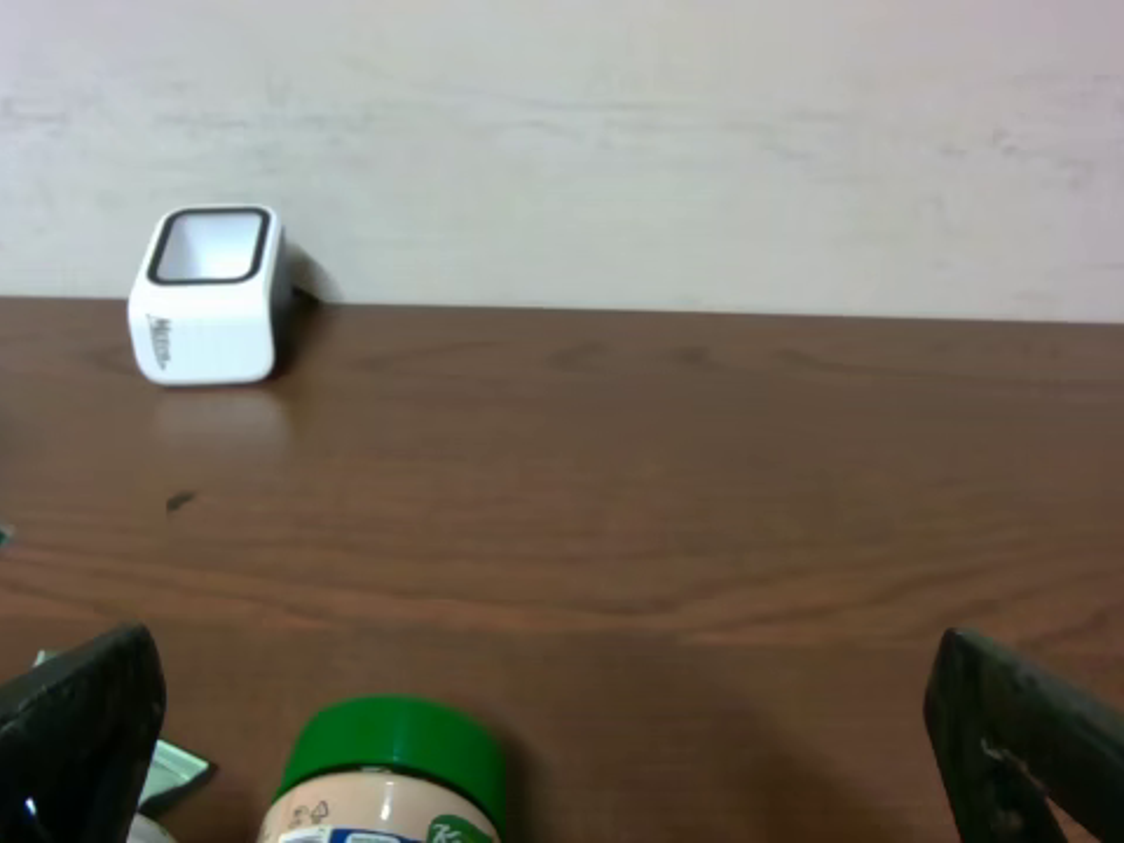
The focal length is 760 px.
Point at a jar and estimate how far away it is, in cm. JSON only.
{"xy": [394, 780], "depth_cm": 19.4}
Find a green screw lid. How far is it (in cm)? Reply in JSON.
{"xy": [399, 734], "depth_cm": 20.5}
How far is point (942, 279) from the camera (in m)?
0.602
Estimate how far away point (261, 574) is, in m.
0.352
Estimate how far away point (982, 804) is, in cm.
8.4
